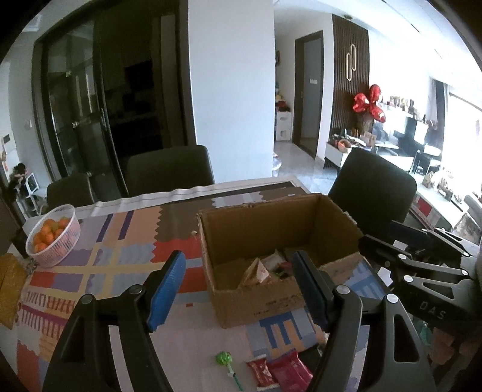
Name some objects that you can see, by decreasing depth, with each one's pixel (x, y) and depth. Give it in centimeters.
- red foil balloon: [362, 103]; 178.7 cm
- black chair: [169, 169]; 71.7 cm
- black chair: [374, 191]; 60.9 cm
- cardboard box: [231, 238]; 33.5 cm
- green lollipop: [223, 358]; 20.9 cm

